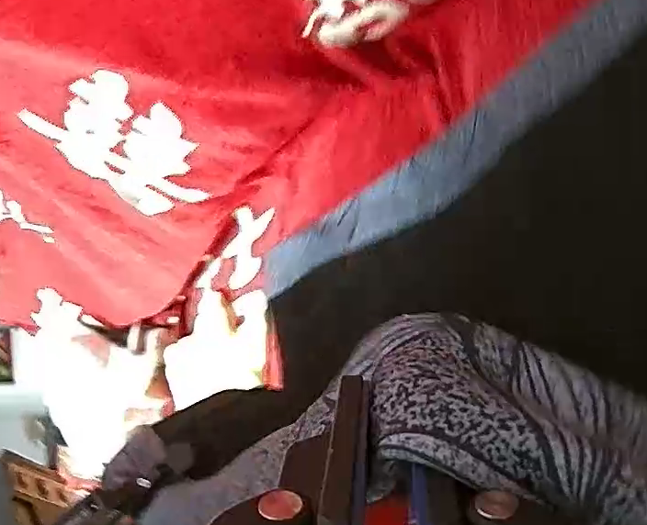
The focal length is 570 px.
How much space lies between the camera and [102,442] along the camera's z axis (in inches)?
46.11

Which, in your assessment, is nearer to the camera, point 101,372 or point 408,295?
point 408,295

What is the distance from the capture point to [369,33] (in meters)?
0.347

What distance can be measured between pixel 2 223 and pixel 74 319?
1.211 ft

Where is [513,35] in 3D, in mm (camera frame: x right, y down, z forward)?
(105, -130, 291)

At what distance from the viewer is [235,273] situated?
68.7 centimetres

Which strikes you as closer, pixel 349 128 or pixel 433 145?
pixel 433 145

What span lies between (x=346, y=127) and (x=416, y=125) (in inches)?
3.51

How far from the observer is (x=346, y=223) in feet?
1.390

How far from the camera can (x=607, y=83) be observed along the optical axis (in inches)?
8.37

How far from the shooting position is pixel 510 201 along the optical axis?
0.893 feet

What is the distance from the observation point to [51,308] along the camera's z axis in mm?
1215

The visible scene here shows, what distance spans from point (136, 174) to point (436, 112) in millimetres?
316

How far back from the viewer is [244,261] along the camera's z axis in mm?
661

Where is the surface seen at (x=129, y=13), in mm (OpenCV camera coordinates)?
(-150, -185, 380)

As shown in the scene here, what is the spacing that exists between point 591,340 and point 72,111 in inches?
18.60

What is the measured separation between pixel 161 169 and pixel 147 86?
0.376 feet

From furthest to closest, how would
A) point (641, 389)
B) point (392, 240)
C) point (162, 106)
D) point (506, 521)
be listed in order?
1. point (162, 106)
2. point (392, 240)
3. point (641, 389)
4. point (506, 521)

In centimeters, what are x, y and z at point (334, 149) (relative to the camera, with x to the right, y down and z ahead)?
(0.8, -9.7, 48.1)

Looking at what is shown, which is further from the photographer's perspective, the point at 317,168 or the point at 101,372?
the point at 101,372

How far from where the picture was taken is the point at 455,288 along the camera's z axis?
1.017 ft

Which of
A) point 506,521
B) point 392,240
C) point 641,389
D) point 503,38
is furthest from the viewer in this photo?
point 392,240

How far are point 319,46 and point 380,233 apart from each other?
138mm
